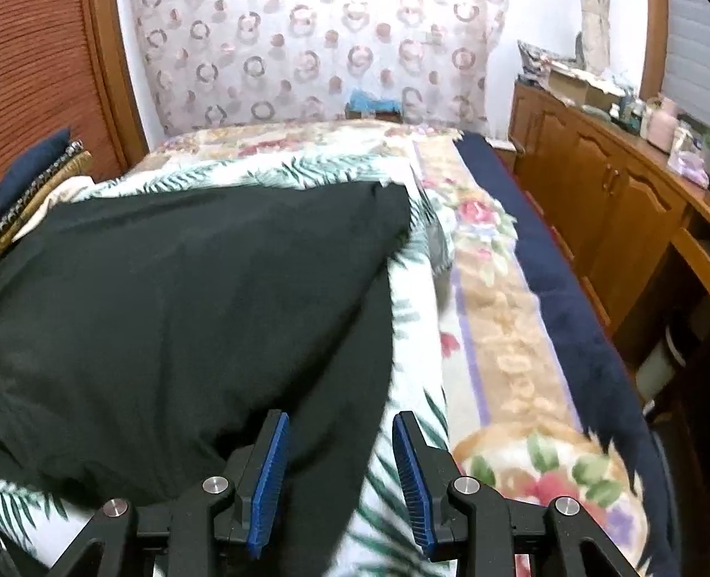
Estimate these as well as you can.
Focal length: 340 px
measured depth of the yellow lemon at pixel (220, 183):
not in frame
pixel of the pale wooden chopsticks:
not in frame
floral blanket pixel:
(511, 344)
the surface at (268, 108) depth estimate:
1.95 m
